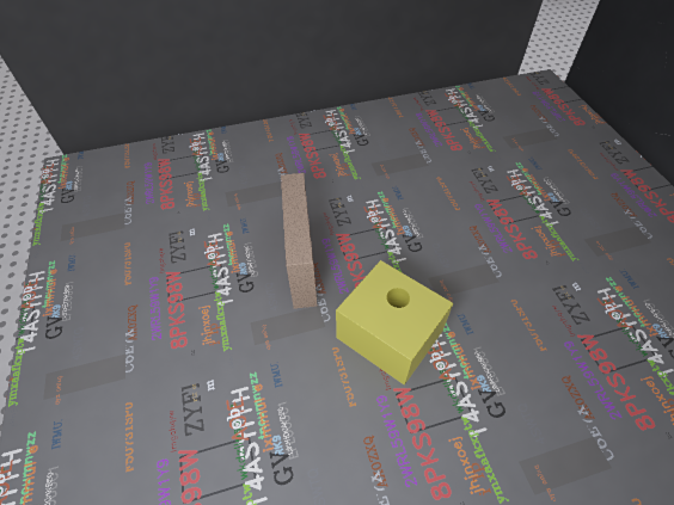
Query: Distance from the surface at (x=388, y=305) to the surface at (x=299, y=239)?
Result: 0.112 m.
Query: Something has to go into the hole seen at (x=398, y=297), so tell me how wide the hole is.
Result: 0.023 m.
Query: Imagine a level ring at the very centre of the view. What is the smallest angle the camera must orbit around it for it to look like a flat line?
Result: 52°.
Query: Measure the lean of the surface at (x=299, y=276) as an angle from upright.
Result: 0°.
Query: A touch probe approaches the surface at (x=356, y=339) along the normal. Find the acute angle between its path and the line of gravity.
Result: 90°.
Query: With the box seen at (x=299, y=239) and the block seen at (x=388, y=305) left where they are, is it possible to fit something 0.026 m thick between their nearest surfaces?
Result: Yep.
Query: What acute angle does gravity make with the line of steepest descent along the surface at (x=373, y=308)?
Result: 90°.
